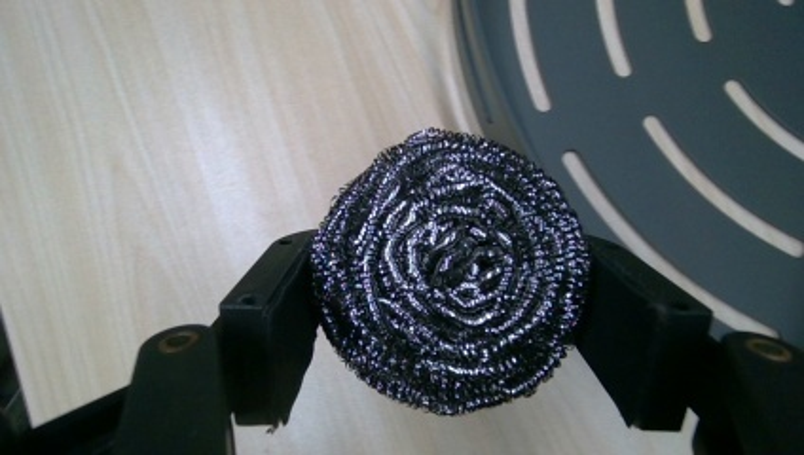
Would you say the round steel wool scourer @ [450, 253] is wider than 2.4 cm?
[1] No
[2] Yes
[2] Yes
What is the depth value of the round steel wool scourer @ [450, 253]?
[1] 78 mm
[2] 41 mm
[1] 78 mm
